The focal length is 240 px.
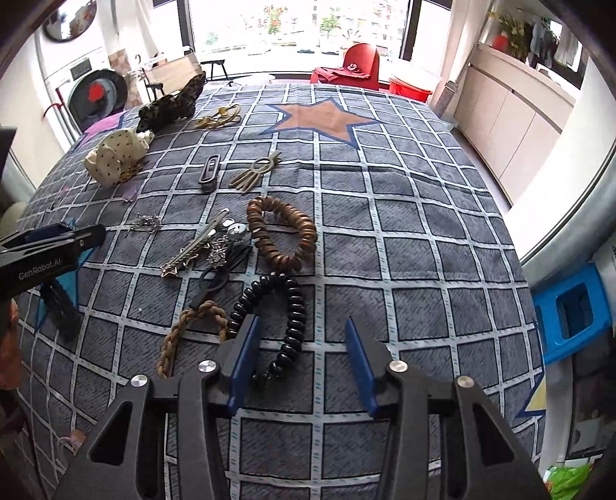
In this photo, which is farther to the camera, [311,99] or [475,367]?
[311,99]

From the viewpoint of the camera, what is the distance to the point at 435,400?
0.198 feet

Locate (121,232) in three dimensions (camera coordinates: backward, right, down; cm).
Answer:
(-16.1, -15.5, -2.7)

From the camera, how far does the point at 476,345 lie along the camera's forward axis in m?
0.120

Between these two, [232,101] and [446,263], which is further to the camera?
[232,101]

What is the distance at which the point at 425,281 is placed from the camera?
0.143 metres

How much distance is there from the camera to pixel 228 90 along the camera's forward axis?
1.081 feet

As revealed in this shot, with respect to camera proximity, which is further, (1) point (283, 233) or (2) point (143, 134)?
(2) point (143, 134)

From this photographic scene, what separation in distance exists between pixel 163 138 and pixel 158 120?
0.034 m

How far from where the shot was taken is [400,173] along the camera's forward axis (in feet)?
0.655

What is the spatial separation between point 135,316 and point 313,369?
0.385 feet

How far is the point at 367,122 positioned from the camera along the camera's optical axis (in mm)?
255

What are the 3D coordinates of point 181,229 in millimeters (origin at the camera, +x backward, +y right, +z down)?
(-161, -90, -25)

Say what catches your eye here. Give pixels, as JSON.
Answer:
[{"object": "black spiral hair tie", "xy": [289, 323]}]

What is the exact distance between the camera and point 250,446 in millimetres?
93

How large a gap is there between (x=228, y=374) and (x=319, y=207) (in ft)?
0.436

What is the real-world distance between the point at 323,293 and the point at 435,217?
11.9 cm

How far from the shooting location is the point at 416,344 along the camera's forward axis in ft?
0.401
